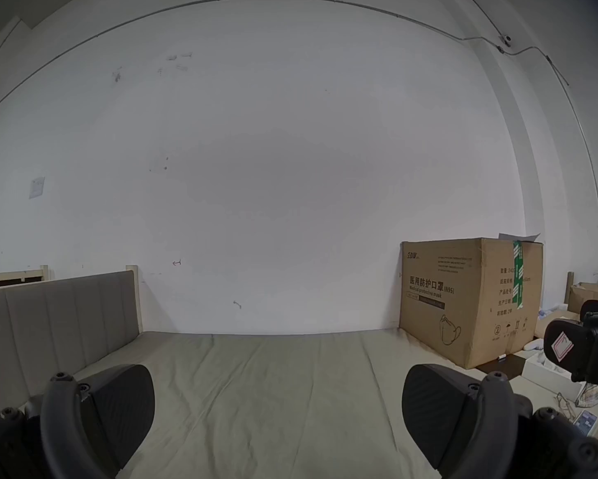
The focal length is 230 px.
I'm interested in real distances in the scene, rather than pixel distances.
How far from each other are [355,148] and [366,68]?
71.4cm

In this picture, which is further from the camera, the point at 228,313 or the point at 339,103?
the point at 339,103

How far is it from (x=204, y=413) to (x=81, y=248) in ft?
4.417

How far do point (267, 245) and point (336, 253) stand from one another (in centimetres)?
37.0

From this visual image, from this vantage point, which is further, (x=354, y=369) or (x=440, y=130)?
(x=440, y=130)

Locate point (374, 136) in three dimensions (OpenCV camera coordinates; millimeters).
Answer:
(469, -637, 1318)

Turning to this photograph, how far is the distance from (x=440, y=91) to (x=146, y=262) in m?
2.414

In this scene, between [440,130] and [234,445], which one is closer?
[234,445]

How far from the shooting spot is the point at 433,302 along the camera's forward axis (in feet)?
3.145

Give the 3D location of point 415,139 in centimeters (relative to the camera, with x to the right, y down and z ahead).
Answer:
(77.1, -66.4, 135.4)

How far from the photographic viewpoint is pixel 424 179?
4.402 feet

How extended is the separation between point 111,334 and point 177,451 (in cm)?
74.9

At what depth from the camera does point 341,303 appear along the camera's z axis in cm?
123.3

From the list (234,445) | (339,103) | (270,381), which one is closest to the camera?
(234,445)

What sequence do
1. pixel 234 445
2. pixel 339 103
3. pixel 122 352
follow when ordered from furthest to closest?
pixel 339 103 → pixel 122 352 → pixel 234 445

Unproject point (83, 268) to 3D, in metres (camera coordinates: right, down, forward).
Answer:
(-1.360, 0.151, 1.048)

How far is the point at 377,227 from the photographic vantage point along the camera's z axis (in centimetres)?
128.3

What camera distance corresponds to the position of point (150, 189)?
1141 millimetres

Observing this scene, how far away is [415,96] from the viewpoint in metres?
1.386

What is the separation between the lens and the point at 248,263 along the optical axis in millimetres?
1187

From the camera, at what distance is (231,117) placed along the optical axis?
1.223 metres

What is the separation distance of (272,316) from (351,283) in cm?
46.2

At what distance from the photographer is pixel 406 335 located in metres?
1.090
